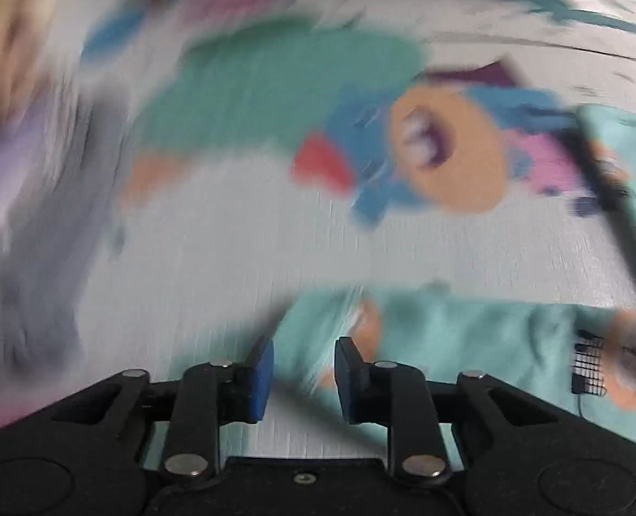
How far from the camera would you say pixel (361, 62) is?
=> 0.557 metres.
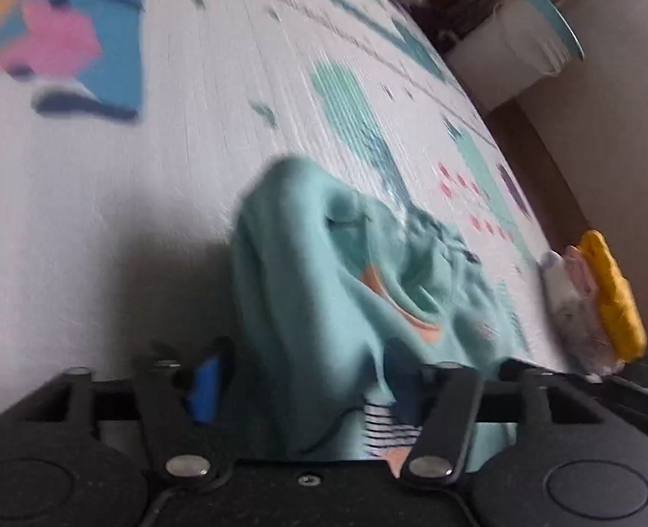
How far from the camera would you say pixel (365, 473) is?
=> 0.064 metres.
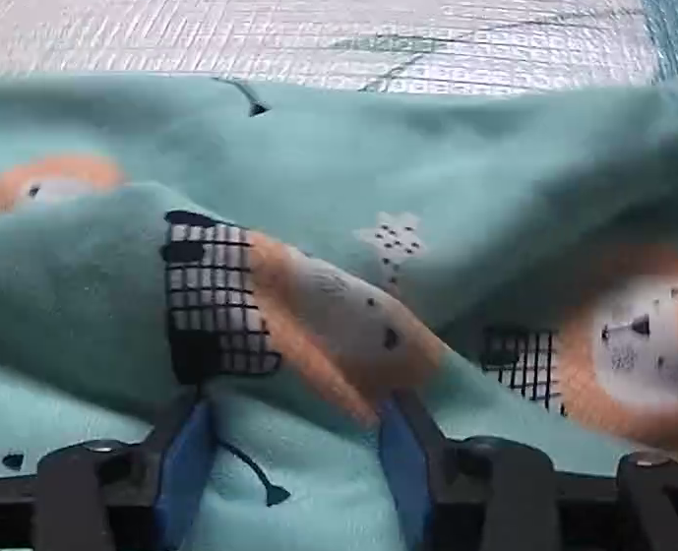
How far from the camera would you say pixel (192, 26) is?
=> 0.270 metres.
